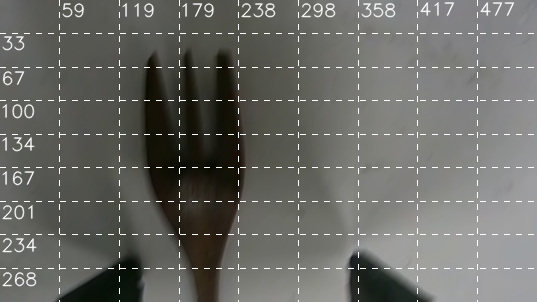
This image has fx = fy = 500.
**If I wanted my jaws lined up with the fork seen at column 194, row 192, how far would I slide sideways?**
1.2 centimetres to the left

